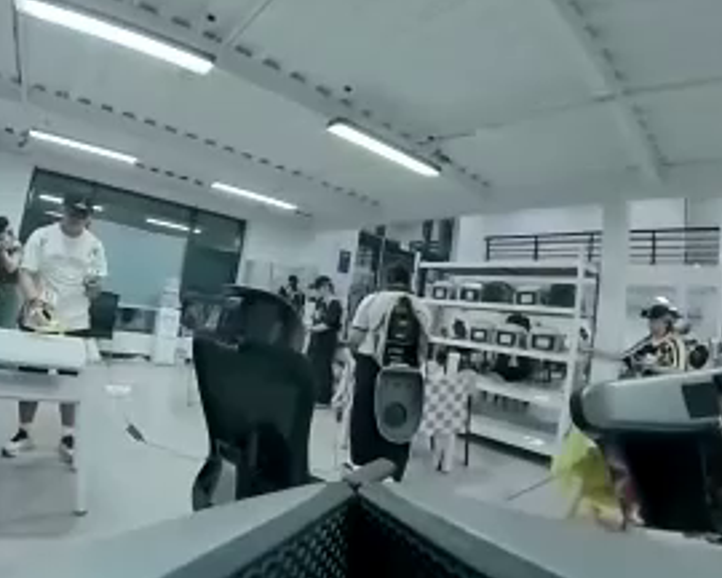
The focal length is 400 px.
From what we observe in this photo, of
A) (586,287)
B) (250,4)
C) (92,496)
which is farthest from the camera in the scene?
(586,287)

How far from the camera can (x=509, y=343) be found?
12.477 feet

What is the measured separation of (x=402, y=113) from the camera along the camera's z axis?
3210mm

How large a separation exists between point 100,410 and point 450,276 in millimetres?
3819

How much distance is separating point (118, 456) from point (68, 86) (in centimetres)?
332.1

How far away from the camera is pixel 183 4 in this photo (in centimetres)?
204.9

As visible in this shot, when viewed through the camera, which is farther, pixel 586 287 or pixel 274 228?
pixel 274 228

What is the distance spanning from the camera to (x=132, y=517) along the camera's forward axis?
1646 mm

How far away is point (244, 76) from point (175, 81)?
893 millimetres

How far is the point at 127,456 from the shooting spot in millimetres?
2277

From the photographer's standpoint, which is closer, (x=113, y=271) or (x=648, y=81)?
(x=648, y=81)

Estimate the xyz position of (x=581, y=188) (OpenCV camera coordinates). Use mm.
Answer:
(2228, -1010, 3710)

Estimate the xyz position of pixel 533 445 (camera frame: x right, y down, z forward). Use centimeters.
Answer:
(156.7, 142.6, 337.1)

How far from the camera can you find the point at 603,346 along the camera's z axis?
3.40 m

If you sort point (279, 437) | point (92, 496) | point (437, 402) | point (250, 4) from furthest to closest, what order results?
point (437, 402) > point (250, 4) > point (92, 496) > point (279, 437)

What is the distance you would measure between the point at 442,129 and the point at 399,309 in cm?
181.0

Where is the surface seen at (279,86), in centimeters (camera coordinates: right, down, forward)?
(-59.9, -149.1, 274.4)

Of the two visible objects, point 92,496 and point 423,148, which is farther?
point 423,148

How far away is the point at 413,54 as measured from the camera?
241.5 centimetres

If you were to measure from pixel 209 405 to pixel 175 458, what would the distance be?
164.5 cm

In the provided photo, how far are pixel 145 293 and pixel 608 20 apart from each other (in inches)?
210.86

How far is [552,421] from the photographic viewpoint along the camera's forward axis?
412.3cm

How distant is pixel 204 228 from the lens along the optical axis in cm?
494.1
